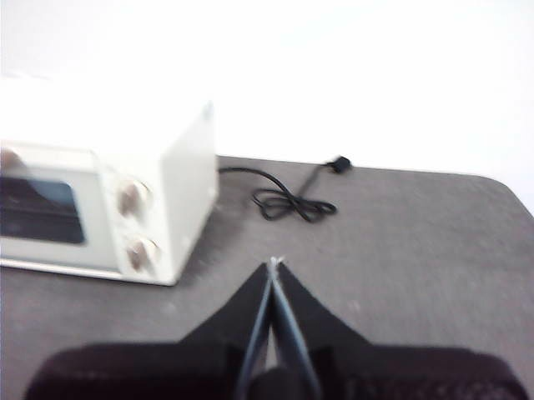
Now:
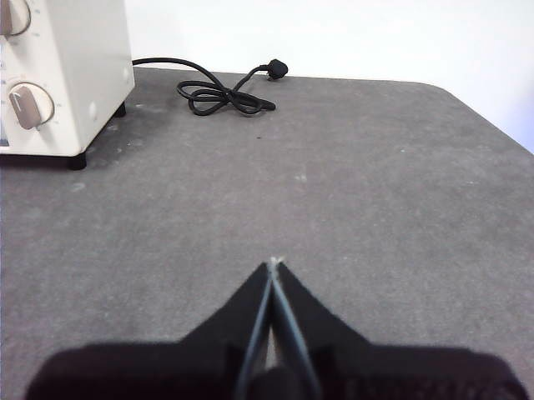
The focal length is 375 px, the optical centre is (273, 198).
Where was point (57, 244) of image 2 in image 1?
hidden
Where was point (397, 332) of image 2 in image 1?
out of view
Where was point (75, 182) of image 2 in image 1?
[167, 302]
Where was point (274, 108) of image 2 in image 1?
[334, 212]
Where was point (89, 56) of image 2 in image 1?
[186, 200]
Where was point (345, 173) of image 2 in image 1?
[396, 304]
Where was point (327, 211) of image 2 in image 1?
hidden
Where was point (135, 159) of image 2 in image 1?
[214, 276]
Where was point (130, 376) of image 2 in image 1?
on the gripper
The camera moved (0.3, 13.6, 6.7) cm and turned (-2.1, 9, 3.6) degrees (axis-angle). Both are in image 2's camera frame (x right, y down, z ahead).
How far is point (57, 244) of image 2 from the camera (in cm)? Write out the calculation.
Match in image 1: hidden, so can't triangulate
Estimated depth ≈ 29.9 cm
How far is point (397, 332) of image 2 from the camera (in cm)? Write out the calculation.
Match in image 1: out of view, so can't triangulate
Estimated depth ≈ 25.7 cm
